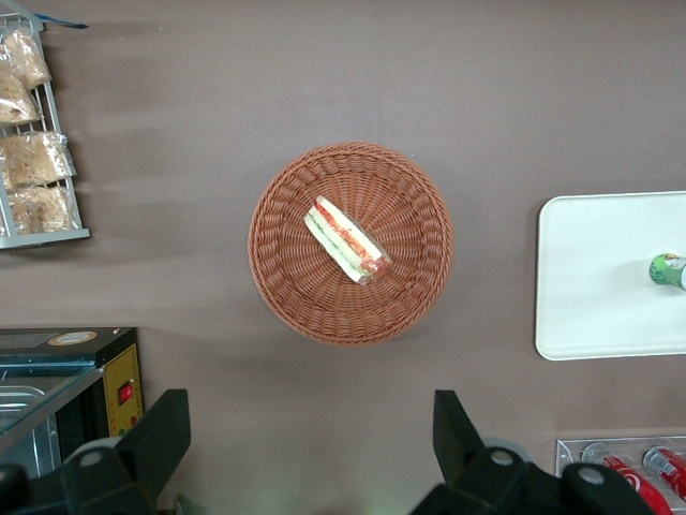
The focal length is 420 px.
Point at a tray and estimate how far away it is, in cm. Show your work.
Pixel: (600, 278)
Edges: (610, 194), (610, 357)
Size in pixels = 357 - 194 = 163 px
True size ≈ 25.6 cm
Depth = focal length × true size / size in pixels = 420 × 25.6 / 163 = 66.0 cm
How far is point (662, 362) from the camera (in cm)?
66.3
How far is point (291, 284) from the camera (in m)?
0.61
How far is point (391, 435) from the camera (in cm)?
67.0
